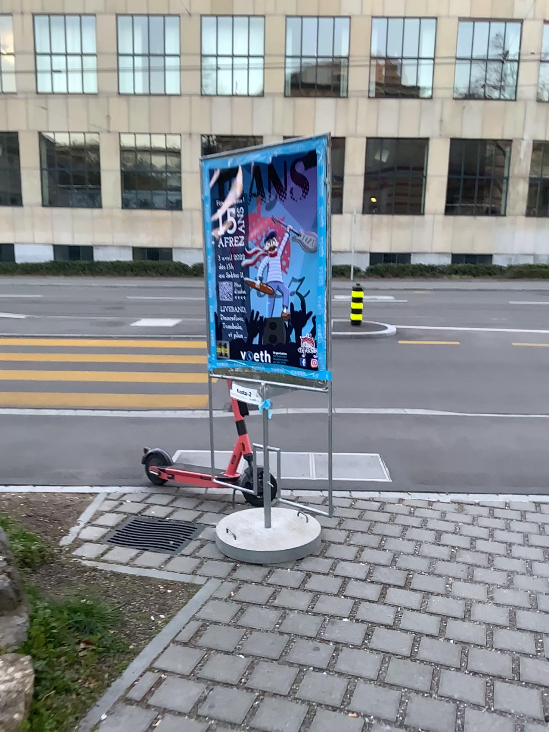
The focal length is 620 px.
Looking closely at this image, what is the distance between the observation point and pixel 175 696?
7.39 feet

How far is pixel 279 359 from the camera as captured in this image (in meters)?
3.43

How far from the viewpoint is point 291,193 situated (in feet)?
10.6

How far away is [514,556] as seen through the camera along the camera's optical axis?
11.2ft

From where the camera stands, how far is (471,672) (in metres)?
2.41

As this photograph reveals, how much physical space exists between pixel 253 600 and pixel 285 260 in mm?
1723

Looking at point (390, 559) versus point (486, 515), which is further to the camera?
point (486, 515)

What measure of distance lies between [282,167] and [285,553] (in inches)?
81.3

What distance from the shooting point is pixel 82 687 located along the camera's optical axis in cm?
227

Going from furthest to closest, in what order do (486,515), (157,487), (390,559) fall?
(157,487) → (486,515) → (390,559)

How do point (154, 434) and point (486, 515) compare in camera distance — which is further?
point (154, 434)

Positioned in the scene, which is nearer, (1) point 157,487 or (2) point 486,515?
(2) point 486,515

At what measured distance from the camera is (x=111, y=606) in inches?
113

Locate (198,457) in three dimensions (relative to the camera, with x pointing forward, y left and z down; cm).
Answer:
(464, 57, 69)

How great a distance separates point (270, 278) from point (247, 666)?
1.93 metres

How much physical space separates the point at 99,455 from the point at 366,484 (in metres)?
2.00

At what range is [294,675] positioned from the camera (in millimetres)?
2367

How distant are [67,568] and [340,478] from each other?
7.09 feet

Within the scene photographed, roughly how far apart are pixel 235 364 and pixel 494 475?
7.98ft

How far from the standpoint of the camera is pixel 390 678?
93.1 inches

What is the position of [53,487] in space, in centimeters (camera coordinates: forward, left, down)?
(452, 162, 89)

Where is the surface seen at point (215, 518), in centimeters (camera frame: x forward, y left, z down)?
(389, 37, 96)

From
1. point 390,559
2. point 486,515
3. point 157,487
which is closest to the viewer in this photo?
point 390,559
